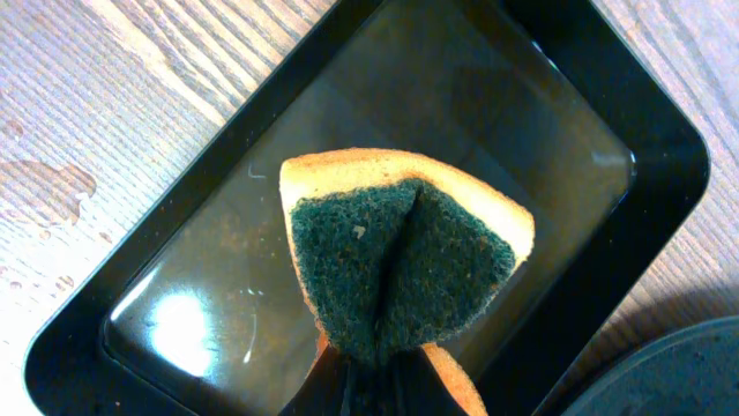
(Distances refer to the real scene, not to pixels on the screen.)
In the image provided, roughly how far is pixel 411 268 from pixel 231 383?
0.508 ft

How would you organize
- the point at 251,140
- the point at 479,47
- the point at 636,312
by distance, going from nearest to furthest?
the point at 251,140 → the point at 479,47 → the point at 636,312

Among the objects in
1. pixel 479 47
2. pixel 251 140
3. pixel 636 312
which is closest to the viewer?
pixel 251 140

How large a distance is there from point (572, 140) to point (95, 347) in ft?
0.858

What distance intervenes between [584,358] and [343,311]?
0.720 ft

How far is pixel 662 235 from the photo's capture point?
18.5 cm

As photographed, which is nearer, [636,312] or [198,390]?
[198,390]

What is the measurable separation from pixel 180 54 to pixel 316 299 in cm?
15.5

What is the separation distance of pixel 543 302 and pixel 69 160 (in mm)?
250

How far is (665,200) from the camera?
196 mm

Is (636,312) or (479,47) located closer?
(479,47)

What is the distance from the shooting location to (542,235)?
211 millimetres

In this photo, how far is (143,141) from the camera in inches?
6.80

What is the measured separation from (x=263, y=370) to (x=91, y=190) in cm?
11.8

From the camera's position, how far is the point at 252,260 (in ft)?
0.600

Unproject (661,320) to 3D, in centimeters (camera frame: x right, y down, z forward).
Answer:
(18.6, 7.2, 23.8)

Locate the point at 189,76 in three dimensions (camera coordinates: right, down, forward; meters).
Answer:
(-0.085, -0.062, 0.174)

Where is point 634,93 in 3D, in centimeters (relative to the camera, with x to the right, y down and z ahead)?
(13.0, -5.7, 18.4)

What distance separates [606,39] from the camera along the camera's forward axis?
0.172 meters

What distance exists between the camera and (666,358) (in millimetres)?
236

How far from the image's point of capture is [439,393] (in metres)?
0.061

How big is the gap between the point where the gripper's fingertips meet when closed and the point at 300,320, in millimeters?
104

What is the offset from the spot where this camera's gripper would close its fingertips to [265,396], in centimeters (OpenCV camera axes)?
(-5.4, 6.2, 9.5)

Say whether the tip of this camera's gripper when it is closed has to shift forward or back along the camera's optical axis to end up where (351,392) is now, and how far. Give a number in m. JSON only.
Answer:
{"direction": "back", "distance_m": 0.023}

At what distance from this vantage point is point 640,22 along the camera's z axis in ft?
0.715

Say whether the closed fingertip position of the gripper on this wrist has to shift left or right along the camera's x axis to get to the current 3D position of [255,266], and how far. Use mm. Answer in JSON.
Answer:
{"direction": "left", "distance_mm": 56}
